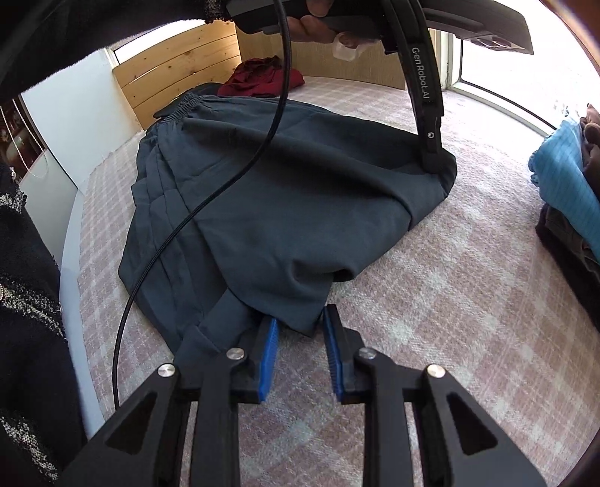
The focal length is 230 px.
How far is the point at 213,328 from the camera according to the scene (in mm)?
129

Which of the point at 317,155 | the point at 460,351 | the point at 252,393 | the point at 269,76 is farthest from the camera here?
the point at 269,76

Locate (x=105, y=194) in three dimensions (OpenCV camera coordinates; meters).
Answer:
(-0.409, -0.117, 0.346)

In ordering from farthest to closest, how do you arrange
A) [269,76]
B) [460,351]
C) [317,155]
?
[269,76] > [317,155] > [460,351]

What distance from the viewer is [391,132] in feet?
0.621

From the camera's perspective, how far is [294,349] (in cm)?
13.4

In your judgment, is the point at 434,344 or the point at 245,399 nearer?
the point at 245,399

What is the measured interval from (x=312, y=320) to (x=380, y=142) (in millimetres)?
176

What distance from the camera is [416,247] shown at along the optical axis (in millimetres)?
158

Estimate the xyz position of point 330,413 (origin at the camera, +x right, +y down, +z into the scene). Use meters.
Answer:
(0.017, 0.094, 0.108)

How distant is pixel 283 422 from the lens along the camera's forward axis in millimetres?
109

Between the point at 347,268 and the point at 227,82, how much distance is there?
60.2cm

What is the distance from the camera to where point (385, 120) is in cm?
27.7

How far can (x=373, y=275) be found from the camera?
15.3 centimetres

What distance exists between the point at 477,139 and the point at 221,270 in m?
0.354

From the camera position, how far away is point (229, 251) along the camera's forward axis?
0.155m

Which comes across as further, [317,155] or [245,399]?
[317,155]

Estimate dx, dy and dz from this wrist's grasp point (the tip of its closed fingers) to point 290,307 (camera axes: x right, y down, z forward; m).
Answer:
(-0.007, -0.004, 0.001)

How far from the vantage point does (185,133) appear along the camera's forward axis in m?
0.291

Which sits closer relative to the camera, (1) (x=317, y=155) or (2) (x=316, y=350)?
(2) (x=316, y=350)

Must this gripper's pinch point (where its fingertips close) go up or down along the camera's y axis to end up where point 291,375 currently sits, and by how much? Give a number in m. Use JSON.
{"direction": "down", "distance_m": 0.039}

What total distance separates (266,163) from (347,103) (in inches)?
9.38

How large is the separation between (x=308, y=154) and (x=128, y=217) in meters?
0.264

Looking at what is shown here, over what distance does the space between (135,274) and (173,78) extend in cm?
70.4

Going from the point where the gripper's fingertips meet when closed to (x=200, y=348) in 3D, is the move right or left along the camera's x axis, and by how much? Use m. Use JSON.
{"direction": "left", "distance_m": 0.061}

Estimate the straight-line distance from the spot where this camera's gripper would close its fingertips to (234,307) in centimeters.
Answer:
4.2

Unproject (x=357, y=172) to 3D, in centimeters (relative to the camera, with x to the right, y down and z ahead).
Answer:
(4.4, -5.9, 16.6)
